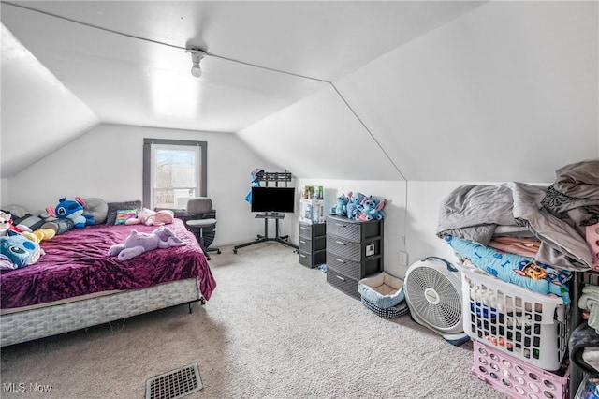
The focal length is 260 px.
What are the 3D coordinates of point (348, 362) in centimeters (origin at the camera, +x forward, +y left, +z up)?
(187, -35, -117)

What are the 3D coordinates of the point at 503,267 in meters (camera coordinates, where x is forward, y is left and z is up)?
(1.54, -1.20, -0.40)

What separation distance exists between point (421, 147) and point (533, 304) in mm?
1399

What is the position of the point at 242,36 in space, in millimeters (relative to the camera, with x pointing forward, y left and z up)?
(1561, 339, 973)

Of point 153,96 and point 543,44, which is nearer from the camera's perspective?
point 543,44

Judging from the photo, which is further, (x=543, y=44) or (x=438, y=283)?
(x=438, y=283)

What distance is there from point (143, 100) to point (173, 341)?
2.46 m

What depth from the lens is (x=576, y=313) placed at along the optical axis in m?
1.31

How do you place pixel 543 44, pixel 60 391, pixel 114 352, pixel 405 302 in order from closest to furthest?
1. pixel 543 44
2. pixel 60 391
3. pixel 114 352
4. pixel 405 302

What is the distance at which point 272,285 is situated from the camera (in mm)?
3197

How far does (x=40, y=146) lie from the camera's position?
10.1 feet

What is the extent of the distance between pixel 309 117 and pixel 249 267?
2.27m

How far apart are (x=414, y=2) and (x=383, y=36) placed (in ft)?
0.96

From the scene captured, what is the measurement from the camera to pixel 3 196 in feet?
11.0

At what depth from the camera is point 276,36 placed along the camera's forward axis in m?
1.54

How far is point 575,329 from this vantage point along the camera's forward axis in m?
1.30

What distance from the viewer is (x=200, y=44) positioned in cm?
165

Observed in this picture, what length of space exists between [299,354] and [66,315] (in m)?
1.81

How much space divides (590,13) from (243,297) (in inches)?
124

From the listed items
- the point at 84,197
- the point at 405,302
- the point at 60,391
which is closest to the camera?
the point at 60,391

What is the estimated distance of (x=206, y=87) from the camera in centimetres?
245

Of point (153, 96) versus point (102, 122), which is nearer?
point (153, 96)

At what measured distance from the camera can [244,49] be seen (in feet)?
5.60
